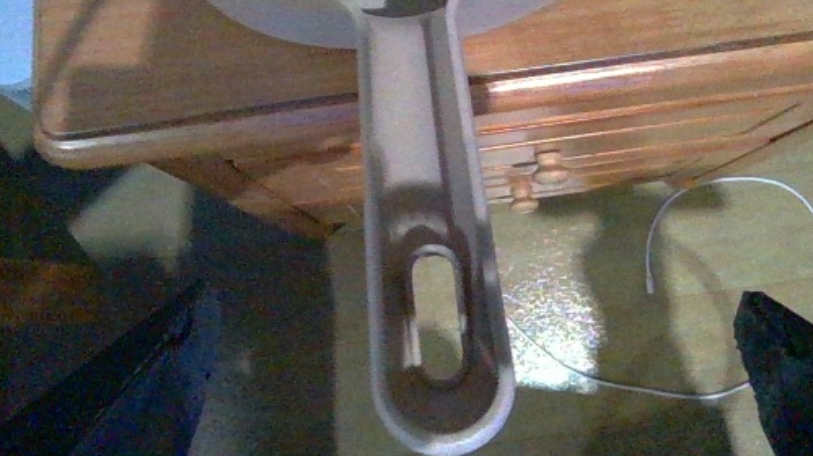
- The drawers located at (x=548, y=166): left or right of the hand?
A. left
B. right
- B
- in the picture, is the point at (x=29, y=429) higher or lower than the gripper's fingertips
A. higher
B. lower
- B
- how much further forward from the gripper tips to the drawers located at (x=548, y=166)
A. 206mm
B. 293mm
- B
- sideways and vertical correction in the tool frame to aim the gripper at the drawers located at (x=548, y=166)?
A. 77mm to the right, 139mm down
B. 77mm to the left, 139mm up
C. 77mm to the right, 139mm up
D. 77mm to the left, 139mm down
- A
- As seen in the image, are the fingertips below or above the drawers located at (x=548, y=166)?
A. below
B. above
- A
